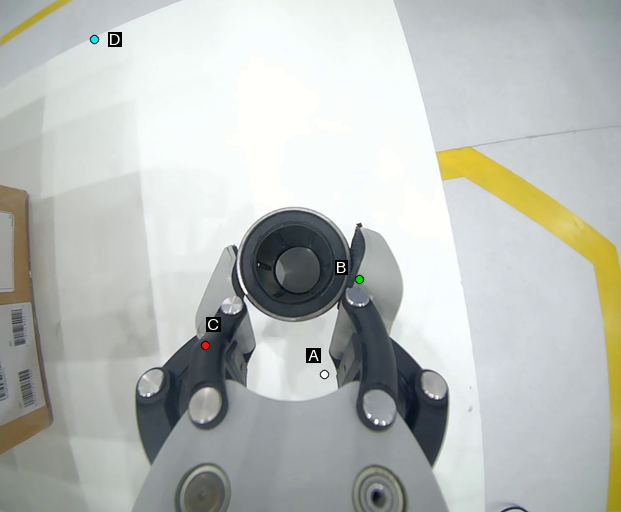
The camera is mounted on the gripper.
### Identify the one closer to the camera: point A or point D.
point A

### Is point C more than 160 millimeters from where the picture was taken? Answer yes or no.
No.

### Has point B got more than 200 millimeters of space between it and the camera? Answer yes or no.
No.

